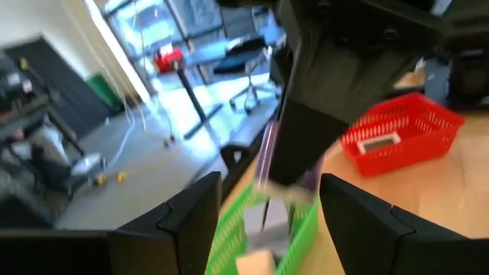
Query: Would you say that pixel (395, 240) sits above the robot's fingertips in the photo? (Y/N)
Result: N
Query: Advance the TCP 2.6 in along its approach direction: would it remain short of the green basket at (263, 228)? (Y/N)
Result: Y
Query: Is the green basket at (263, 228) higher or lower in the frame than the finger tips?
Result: lower
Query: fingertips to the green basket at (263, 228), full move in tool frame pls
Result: 0.3 in to the right, 5.7 in down, 5.7 in forward
